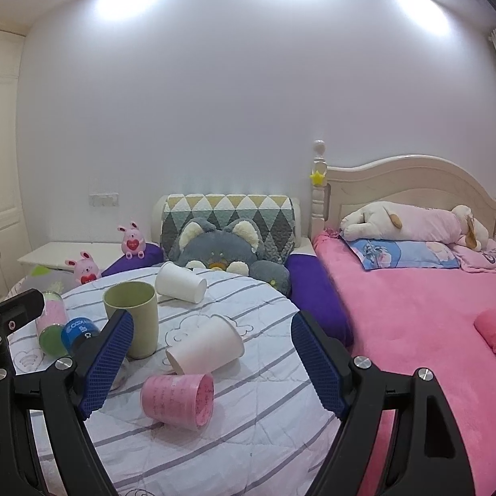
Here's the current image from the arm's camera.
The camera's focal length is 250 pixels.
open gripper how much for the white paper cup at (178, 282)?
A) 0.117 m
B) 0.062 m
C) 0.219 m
B)
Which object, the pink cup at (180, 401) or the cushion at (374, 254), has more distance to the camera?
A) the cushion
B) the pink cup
A)
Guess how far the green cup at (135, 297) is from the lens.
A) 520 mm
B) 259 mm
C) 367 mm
C)
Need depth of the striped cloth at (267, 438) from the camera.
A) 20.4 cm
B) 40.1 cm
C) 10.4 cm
A)
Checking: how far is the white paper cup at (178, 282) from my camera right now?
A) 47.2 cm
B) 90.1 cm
A)
